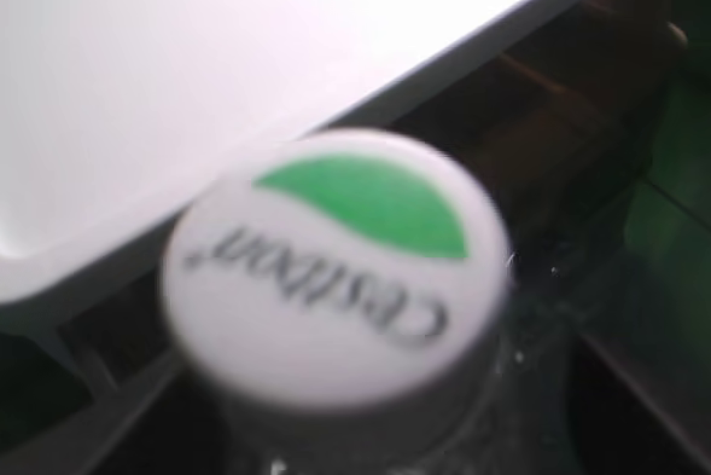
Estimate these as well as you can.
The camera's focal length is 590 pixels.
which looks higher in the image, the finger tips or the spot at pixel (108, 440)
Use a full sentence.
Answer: In the image, the finger tips appear higher than the spot at pixel (108, 440).
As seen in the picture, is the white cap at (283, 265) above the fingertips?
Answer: Yes.
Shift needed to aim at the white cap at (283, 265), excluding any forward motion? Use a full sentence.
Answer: Before approaching the white cap at (283, 265), the arm must first move 2 cm left and 4 cm up.
